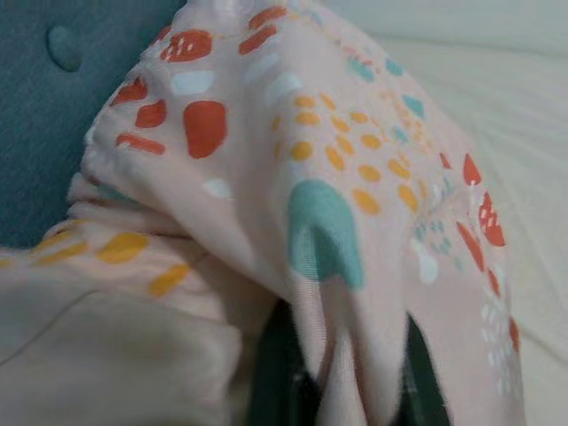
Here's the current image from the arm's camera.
The camera depth at the spot at (538,216) is 44 cm.
The estimated depth of the spot at (242,159) from the camera is 10 cm.
Of the spot at (502,161) and the spot at (264,350), the more distant from the viewpoint is the spot at (502,161).
The range from the camera to the spot at (83,211) is 11 cm.
The camera depth at the spot at (534,287) is 37 cm.
